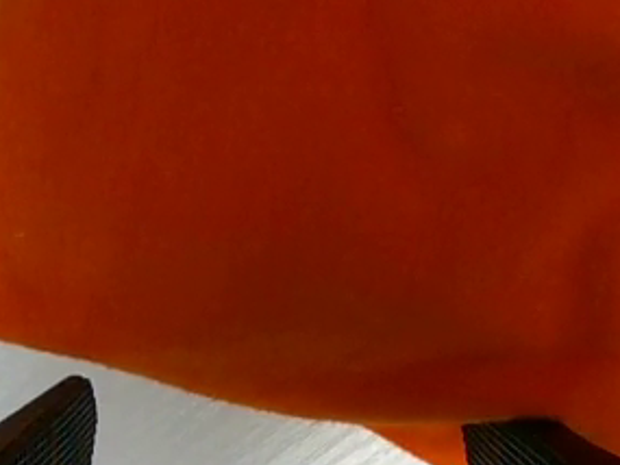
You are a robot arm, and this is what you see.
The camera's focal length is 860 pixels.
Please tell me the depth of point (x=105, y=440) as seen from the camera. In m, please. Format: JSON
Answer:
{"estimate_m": 0.179}
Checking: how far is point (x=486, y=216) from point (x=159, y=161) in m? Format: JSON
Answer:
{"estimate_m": 0.051}
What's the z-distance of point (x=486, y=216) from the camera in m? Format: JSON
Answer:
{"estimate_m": 0.126}
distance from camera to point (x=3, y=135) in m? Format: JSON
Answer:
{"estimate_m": 0.138}
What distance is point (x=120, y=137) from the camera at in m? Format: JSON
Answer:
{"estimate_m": 0.135}
